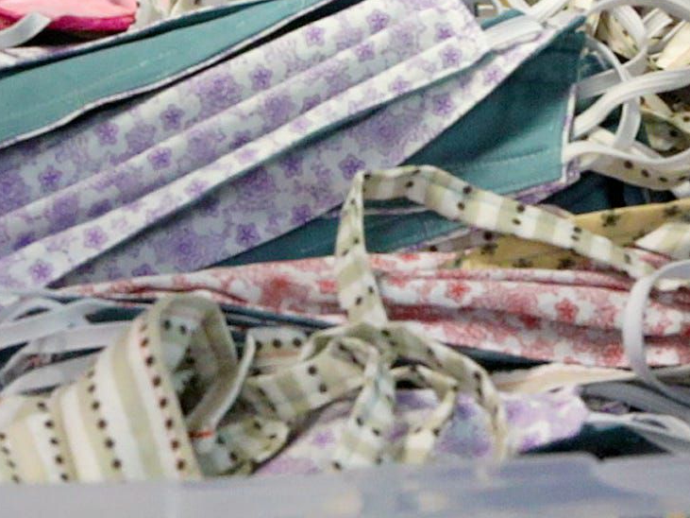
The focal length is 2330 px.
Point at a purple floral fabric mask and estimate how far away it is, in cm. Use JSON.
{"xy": [177, 166], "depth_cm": 60.2}
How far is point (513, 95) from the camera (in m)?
0.623
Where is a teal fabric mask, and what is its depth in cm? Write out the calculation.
Pixel: (473, 158)
Endpoints: (225, 264), (594, 71)
Size in the image = sqrt((594 - 225)^2 + (264 - 71)^2) = 416 px
Physical size ≈ 11.0 cm
Depth = focal length * physical size / size in the image = 2330 * 11.0 / 416 = 61.6 cm
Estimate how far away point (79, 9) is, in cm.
64.6
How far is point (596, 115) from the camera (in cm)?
61.5
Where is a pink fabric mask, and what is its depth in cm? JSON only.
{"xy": [468, 304], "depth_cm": 58.3}
